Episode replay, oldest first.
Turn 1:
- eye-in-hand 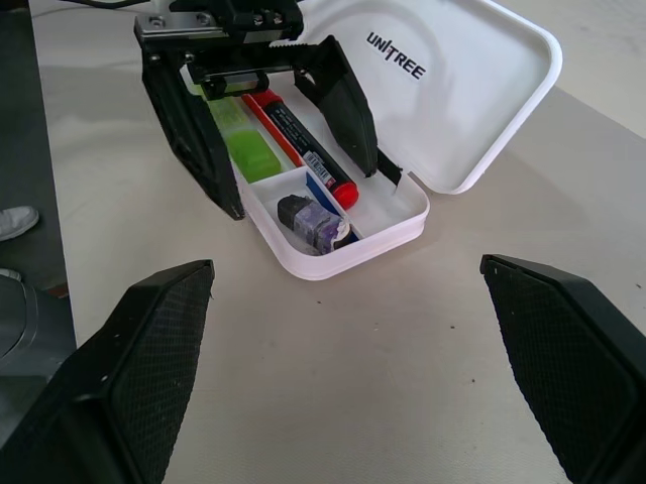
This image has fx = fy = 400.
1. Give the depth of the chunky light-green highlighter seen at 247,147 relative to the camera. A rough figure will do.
22 cm
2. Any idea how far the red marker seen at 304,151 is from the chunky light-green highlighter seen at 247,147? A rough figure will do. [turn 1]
3 cm
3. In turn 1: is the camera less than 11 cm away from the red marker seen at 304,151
no
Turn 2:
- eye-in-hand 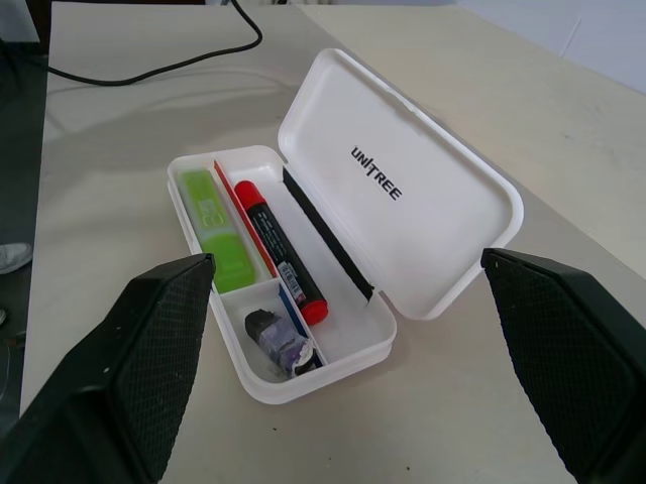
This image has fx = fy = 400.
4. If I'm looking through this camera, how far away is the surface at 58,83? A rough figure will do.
38 cm
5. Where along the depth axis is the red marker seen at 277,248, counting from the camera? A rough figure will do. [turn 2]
24 cm
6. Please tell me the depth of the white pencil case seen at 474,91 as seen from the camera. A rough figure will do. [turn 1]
20 cm
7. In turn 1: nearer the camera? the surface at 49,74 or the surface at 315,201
the surface at 315,201
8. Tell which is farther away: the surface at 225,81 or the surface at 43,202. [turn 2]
the surface at 225,81
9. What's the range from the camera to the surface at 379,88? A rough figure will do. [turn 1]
24 cm
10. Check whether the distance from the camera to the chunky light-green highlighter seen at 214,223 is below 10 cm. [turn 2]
no
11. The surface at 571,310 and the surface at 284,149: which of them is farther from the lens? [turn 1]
the surface at 284,149
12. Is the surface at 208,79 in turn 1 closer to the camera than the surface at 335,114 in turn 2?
yes
